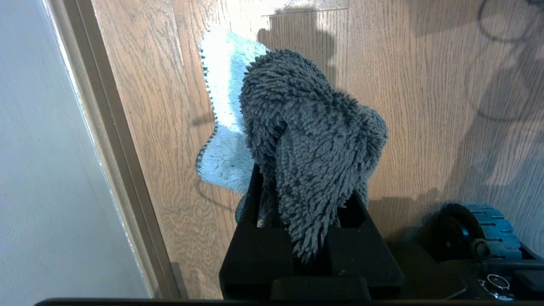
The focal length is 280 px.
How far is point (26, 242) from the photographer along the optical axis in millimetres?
341

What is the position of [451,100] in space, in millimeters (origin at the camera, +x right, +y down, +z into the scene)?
(307, -97, 476)

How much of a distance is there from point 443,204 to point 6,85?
2.387ft

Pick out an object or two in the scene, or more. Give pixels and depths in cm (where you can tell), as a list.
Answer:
- fuzzy dark grey cloth (314,140)
- floor (425,84): 46.7 cm
- base wheel (480,229): 44.6 cm

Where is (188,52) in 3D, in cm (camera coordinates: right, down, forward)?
(-14.1, -17.3, 45.8)

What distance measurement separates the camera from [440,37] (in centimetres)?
43.5

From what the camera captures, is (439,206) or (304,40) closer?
(304,40)

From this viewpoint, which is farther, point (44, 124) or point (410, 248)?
point (410, 248)

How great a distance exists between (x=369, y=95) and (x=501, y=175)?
31.5 centimetres

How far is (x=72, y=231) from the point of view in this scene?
0.408m

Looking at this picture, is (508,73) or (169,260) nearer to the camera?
(508,73)

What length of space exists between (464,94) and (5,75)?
65.7 cm

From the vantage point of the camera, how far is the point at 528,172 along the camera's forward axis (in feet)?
1.736

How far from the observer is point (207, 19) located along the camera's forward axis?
436 millimetres

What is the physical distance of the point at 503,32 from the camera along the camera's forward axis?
429 mm

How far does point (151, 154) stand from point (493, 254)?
60.3 cm

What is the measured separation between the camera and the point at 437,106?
48.1 centimetres

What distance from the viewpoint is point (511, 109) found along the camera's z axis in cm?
47.9
